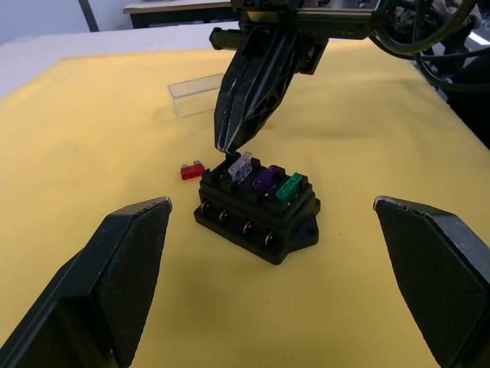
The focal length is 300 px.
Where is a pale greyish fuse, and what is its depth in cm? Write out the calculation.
Location: (240, 166)
Opposite edges: (231, 178), (252, 157)
Size in the image = √((252 - 231)² + (178 - 157)²) = 30 px
True size ≈ 1.7 cm
Distance = focal length × true size / size in the image = 300 × 1.7 / 30 = 17.0 cm
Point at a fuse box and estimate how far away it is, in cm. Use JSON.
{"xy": [257, 211], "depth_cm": 15.4}
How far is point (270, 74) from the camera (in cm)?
15.5
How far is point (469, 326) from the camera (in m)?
0.060
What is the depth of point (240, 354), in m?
0.119
